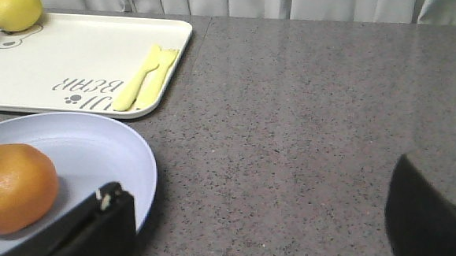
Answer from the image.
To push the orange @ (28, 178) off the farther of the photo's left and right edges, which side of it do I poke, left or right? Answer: left
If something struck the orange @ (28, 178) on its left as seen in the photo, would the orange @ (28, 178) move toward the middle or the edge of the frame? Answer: the middle
